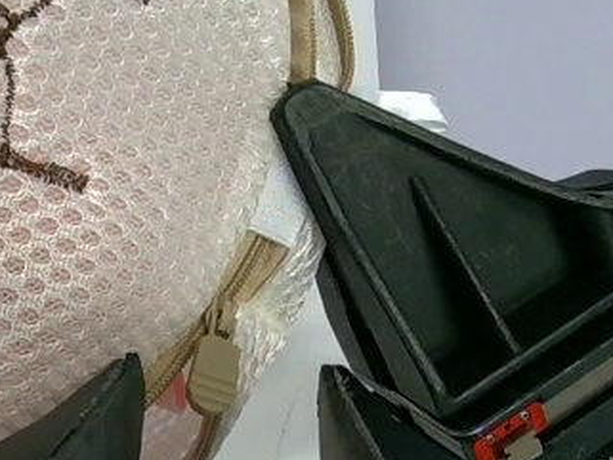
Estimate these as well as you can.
Guess how far pixel 461,230 is from the lens.
[A] 328mm
[B] 177mm
B

Depth estimate for pixel 371,401, please.
[A] 118mm
[B] 55mm
[C] 25mm
[D] 257mm
A

How far into the scene is pixel 146,182, counting from the camera?
[A] 135mm
[B] 13mm
[C] 62mm
[D] 29mm
A

